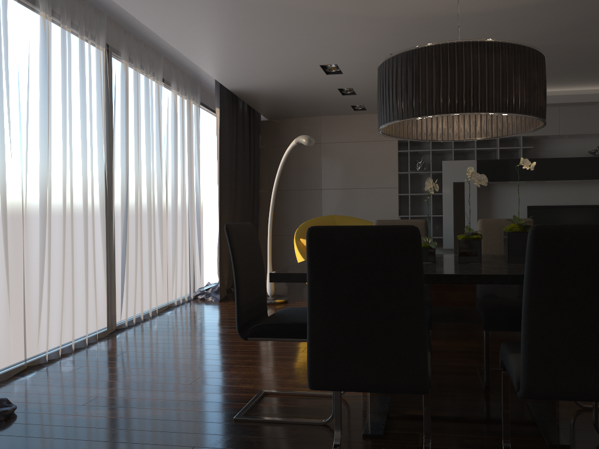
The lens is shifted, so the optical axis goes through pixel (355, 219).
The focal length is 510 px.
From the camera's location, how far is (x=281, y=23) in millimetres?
4003

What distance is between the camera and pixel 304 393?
285 centimetres

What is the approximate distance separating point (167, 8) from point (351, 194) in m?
4.35

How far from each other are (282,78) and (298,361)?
3286 mm

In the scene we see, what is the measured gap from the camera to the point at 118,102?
455 centimetres

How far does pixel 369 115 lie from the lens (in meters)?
7.64

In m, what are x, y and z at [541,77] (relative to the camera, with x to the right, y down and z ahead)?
(0.83, -0.63, 2.28)

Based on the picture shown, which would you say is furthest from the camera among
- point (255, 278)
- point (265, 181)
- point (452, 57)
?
point (265, 181)

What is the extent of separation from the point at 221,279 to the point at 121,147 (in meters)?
2.13

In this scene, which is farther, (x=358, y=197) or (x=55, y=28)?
(x=358, y=197)

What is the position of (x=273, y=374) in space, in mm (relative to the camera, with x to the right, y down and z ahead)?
(-522, 978, 3242)

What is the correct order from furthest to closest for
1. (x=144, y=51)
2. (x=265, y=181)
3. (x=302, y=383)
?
(x=265, y=181) → (x=144, y=51) → (x=302, y=383)

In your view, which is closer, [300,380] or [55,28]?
[300,380]

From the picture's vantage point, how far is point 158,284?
5290 mm

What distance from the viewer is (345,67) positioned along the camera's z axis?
17.1ft

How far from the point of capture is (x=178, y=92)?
5867 mm

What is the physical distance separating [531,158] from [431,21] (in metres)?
4.23

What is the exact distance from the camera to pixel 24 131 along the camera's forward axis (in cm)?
333

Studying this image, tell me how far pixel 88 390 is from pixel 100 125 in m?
2.17

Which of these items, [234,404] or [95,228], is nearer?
[234,404]

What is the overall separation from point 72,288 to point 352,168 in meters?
4.57

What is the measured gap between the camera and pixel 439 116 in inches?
85.0

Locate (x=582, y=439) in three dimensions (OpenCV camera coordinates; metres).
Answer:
(0.99, 0.97, 2.26)
